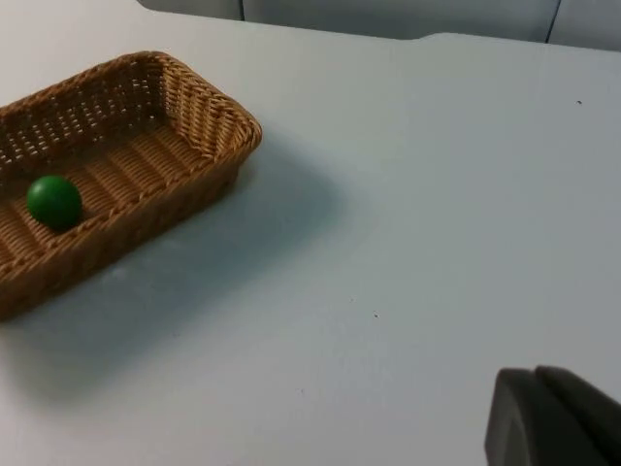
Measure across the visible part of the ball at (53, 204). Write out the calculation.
True size: about 4.3 cm
Endpoints: (38, 223), (72, 183)
Size in the image = sqrt((72 - 38)^2 + (223 - 183)^2) = 52 px
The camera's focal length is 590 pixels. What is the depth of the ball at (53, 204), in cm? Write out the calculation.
Distance from the camera = focal length * true size / size in the image = 590 * 4.3 / 52 = 48.8 cm
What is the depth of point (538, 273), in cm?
47.8
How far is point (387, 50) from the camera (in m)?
0.70
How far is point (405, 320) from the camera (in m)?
0.45
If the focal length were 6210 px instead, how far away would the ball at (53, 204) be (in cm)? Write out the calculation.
Distance from the camera = focal length * true size / size in the image = 6210 * 4.3 / 52 = 513.5 cm
